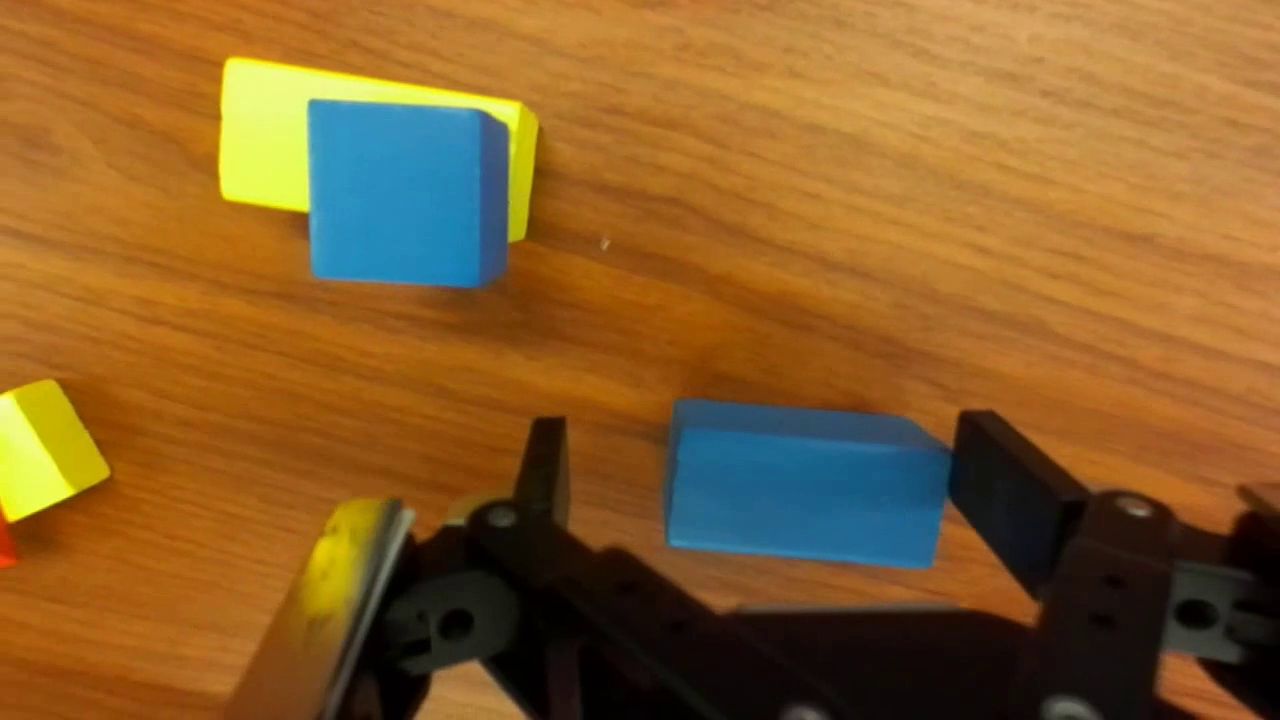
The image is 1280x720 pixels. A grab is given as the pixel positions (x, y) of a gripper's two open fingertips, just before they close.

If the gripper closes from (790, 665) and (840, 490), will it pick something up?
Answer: No

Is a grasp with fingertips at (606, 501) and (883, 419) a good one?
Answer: No

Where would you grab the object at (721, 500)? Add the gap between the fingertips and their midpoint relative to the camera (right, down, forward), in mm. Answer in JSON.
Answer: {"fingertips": [[635, 454], [946, 476]], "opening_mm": 78, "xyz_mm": [38, 26, 185]}

